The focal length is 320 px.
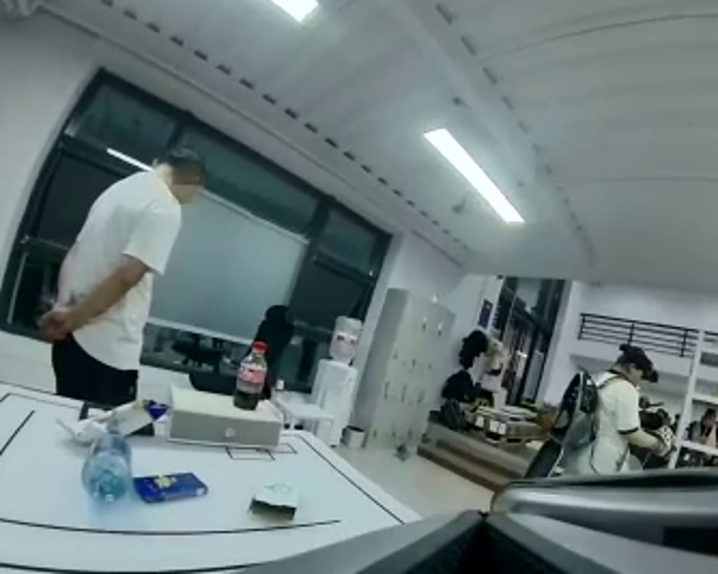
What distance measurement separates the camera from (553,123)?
193.7cm

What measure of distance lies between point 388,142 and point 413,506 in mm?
3112

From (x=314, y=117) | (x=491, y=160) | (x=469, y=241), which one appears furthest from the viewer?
(x=469, y=241)

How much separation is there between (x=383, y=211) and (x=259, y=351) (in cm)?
329.3

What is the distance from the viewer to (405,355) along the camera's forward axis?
3.645 meters

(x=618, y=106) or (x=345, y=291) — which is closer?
(x=618, y=106)

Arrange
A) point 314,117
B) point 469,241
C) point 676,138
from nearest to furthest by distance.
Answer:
point 676,138 < point 314,117 < point 469,241

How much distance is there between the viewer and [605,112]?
1.608 metres

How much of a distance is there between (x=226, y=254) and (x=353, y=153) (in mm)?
1588

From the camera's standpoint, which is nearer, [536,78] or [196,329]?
[536,78]

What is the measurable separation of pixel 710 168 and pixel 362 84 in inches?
101.60

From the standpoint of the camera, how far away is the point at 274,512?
0.431 meters

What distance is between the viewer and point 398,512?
0.512 m

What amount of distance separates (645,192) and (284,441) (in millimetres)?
2949

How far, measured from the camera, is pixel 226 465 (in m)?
0.581

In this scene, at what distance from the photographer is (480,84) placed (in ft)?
6.045

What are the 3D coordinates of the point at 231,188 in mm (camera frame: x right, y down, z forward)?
(-1265, -971, 3347)

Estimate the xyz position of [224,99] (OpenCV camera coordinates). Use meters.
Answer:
(-1.217, -1.607, 2.829)

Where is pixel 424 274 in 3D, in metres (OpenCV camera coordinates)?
(0.867, -0.190, 4.415)

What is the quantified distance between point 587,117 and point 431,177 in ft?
5.740

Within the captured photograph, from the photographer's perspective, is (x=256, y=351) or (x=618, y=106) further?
(x=618, y=106)

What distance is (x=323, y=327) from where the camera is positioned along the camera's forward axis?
3.974 m

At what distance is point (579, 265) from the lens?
11.059ft
